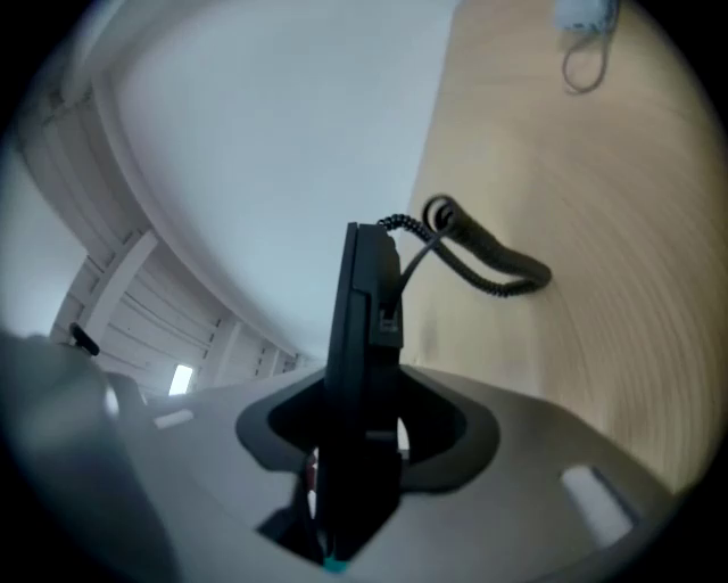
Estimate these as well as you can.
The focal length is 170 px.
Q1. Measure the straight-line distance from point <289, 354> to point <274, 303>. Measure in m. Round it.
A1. Around 2.71 m

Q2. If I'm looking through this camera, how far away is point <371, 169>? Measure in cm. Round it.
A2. Around 61 cm

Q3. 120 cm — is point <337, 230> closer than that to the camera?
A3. Yes

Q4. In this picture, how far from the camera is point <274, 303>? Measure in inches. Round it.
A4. Around 69 in

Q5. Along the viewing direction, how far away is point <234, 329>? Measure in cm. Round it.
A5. Around 197 cm

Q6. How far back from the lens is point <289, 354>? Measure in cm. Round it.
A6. Around 384 cm

